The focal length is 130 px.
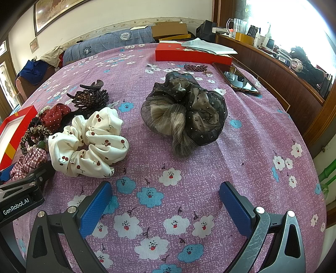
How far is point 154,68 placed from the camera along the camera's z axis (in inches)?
10.97

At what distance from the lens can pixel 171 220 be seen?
0.312 feet

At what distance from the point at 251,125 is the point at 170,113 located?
12.5 cm

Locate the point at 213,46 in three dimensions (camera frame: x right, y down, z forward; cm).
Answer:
(17.8, -36.5, 34.8)

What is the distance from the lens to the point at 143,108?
13.6 cm

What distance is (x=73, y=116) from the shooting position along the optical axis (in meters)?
0.17

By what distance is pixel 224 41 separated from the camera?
0.61 meters

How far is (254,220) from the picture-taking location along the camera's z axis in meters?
0.05

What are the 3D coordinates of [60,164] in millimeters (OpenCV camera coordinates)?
(-96, 18, 88)

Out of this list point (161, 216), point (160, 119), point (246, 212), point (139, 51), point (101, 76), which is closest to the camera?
point (246, 212)

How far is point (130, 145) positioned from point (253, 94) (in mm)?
264

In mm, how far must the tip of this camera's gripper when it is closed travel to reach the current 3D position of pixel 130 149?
51

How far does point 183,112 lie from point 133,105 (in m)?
0.10

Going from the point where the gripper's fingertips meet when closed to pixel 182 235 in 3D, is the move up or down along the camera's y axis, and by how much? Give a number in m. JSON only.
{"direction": "down", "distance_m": 0.038}

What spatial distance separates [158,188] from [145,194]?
13 millimetres

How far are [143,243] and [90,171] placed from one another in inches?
3.06

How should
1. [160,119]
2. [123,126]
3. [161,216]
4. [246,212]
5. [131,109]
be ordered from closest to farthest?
[246,212]
[161,216]
[160,119]
[123,126]
[131,109]

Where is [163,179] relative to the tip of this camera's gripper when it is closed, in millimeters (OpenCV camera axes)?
(-4, -4, -11)

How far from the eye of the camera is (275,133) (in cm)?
14.7

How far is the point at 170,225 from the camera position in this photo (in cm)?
9.2

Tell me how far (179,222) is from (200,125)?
85 millimetres

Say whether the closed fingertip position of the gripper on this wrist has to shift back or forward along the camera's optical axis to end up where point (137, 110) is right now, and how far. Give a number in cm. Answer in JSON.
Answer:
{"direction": "forward", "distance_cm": 4.9}

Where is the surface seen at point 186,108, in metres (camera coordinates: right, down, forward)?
(0.020, -0.036, 0.124)

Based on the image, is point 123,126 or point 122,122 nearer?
point 122,122

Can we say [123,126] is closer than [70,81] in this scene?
Yes

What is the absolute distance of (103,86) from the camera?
0.23 metres
